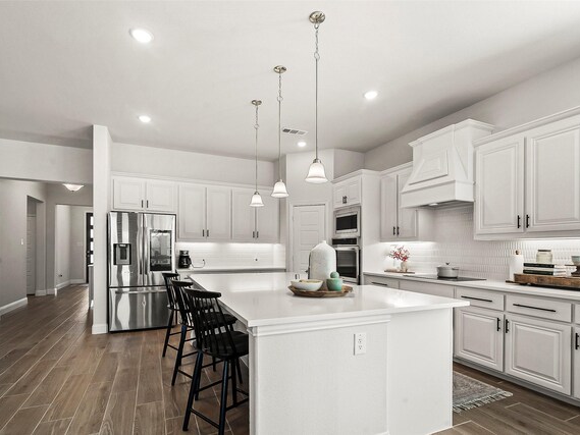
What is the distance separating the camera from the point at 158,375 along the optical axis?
10.7ft

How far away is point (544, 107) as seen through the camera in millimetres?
3308

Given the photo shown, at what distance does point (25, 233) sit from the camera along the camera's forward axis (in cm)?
714

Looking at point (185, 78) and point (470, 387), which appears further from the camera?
point (185, 78)

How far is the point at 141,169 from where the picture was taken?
5886 millimetres

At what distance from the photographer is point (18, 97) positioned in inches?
155

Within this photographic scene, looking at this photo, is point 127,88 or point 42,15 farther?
point 127,88

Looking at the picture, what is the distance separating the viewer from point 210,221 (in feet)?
19.7

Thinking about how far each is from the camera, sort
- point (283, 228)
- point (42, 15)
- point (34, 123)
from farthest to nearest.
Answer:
point (283, 228) > point (34, 123) > point (42, 15)

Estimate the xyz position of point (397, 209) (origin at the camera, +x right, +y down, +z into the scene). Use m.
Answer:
(1.47, -0.11, 4.80)

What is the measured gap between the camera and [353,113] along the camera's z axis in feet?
14.5

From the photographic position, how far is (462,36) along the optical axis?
2734 millimetres

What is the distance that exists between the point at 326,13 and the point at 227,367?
2475mm

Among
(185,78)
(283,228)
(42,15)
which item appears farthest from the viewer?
(283,228)

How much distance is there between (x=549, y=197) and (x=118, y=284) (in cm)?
509

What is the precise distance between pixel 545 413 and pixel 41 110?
5.83 meters

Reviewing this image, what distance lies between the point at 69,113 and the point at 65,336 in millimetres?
2871

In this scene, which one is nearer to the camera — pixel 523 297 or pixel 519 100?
pixel 523 297

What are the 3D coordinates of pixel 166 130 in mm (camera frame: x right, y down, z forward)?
(-1788, -1259, 5123)

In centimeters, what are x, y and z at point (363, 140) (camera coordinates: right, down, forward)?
(115, -121, 550)

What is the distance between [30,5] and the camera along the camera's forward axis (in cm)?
245

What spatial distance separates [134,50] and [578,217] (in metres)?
3.87

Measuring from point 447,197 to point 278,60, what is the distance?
2.17 meters
